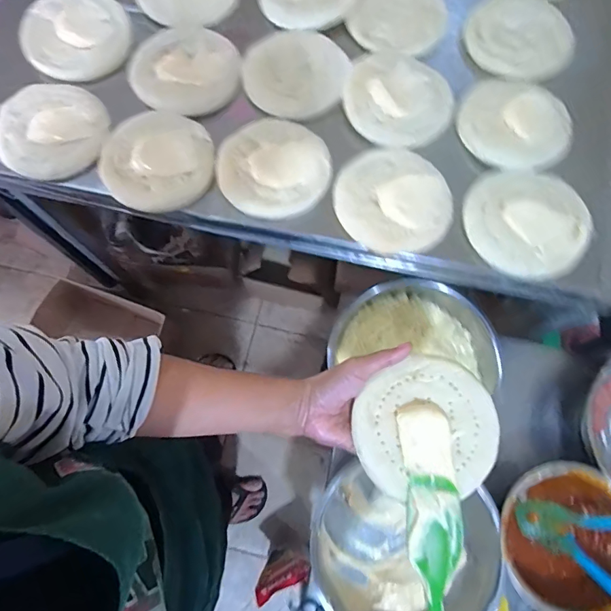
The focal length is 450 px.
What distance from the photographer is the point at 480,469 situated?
17.37 inches

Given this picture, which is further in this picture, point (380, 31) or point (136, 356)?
point (380, 31)

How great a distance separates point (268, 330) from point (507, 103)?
3.005 feet

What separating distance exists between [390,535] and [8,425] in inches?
23.21

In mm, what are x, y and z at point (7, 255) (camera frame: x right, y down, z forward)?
(-929, -157, 1373)

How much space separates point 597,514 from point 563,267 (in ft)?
1.25

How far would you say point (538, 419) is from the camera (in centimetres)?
76.6

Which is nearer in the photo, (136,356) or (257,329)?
(136,356)

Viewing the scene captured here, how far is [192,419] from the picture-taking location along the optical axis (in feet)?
1.28

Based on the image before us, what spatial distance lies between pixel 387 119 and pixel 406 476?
0.44 meters

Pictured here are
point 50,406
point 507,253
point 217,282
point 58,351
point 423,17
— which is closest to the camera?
point 50,406

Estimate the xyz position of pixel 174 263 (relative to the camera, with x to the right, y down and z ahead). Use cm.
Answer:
(-34.3, -11.0, 116.0)

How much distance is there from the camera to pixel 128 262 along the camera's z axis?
127.2 cm

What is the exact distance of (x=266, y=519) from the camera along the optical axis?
117.8cm

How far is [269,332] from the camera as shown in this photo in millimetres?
1362

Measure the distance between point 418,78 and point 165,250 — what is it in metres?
0.65

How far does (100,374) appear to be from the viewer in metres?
0.35

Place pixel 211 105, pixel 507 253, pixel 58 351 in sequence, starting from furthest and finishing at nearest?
1. pixel 211 105
2. pixel 507 253
3. pixel 58 351

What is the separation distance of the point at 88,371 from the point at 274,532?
98.3 centimetres

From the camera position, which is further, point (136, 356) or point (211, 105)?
point (211, 105)

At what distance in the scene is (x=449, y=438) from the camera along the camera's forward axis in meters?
0.43

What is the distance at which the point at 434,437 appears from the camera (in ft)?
1.43

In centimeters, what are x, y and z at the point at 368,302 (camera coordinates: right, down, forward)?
(10.4, -0.5, 73.9)
